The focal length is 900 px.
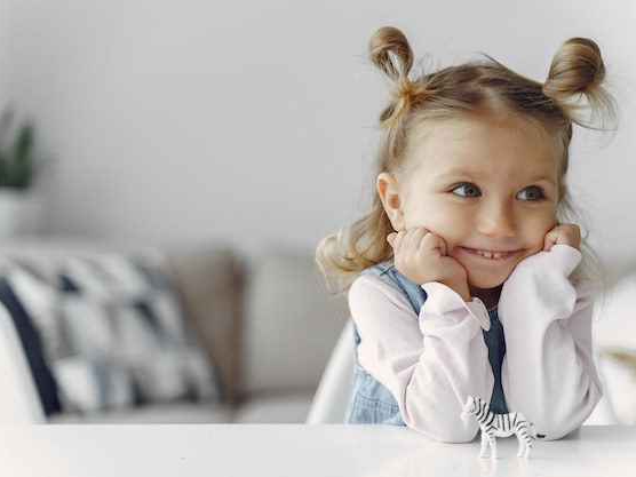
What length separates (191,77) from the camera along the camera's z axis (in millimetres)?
2974

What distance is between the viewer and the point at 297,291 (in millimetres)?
2660

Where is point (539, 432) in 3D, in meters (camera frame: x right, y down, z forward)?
(0.18, 0.16, 0.73)

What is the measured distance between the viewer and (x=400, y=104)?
81cm

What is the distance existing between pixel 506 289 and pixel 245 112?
2257 mm

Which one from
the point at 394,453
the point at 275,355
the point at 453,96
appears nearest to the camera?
the point at 394,453

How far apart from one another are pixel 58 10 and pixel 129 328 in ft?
3.93

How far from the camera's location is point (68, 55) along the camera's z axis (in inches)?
118

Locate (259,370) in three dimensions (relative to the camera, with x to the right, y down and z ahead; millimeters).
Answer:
(-173, 387, 2662)

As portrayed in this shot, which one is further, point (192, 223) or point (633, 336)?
point (192, 223)

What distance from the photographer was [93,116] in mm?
3007

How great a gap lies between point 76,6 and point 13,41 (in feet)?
0.80

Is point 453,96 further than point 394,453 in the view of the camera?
Yes

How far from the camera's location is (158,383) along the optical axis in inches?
93.8

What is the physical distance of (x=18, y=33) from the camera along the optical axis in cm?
301

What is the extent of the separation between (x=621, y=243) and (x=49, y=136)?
1.89 metres

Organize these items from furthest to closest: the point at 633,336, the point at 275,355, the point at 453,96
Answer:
the point at 275,355 → the point at 633,336 → the point at 453,96

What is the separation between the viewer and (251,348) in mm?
2693

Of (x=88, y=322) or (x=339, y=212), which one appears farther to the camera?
(x=339, y=212)

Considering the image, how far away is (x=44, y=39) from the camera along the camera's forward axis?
3.00m

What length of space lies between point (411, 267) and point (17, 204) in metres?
2.27

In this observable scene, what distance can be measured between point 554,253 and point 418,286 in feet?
0.43

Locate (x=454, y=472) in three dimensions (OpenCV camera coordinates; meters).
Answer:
(0.09, 0.16, 0.61)
